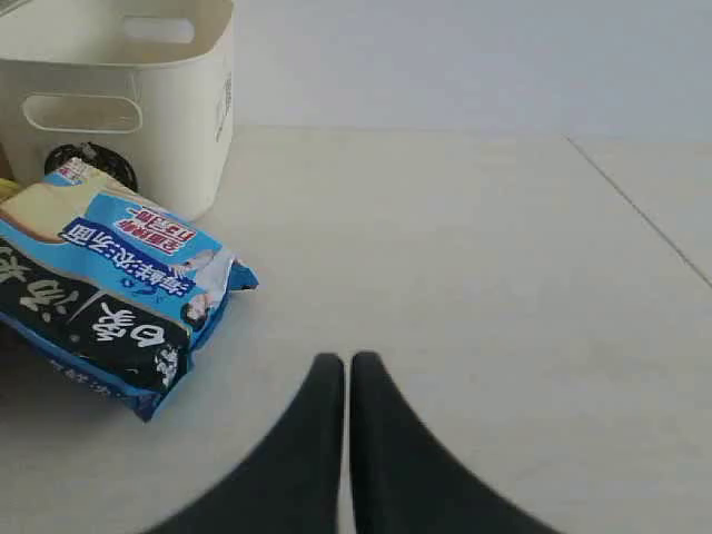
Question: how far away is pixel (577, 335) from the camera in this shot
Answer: 396 mm.

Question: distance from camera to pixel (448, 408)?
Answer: 334 mm.

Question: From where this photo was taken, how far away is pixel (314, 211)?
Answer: 509 mm.

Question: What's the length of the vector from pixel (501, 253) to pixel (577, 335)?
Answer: 104 mm.

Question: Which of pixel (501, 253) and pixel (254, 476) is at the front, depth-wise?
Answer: Pixel (254, 476).

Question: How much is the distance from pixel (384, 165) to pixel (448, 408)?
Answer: 325 mm.

